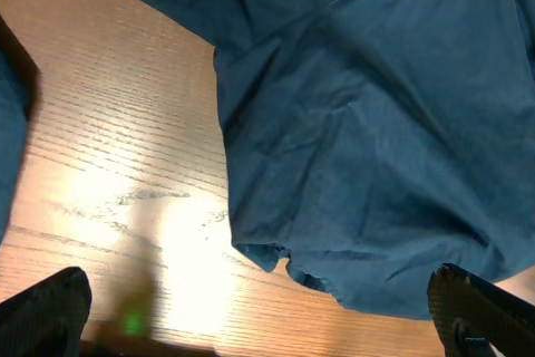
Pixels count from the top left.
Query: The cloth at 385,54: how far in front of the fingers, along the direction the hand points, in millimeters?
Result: 231 mm
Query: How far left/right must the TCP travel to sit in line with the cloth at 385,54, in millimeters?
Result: right 102 mm
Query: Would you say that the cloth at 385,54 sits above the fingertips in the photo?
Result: yes
